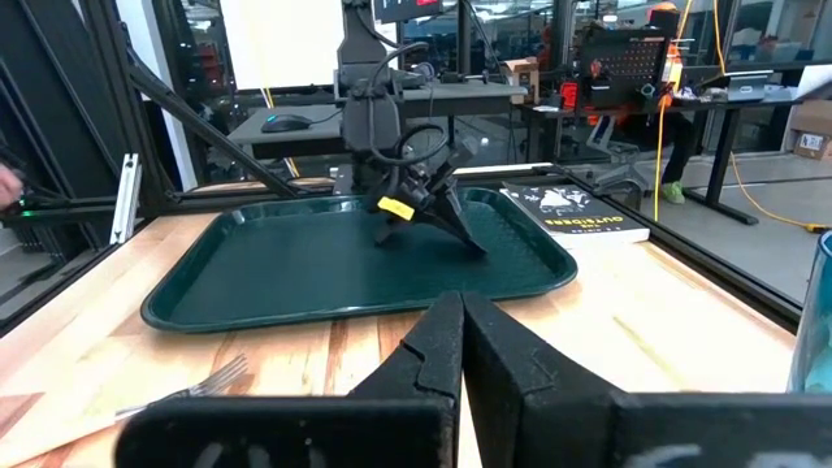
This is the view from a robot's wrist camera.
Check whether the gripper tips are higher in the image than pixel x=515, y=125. no
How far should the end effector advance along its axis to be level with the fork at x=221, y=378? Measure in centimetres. about 19 centimetres
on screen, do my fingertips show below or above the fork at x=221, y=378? above
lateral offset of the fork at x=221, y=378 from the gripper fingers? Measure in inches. left: 7 inches
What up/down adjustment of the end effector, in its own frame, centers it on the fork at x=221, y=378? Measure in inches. down: 7 inches
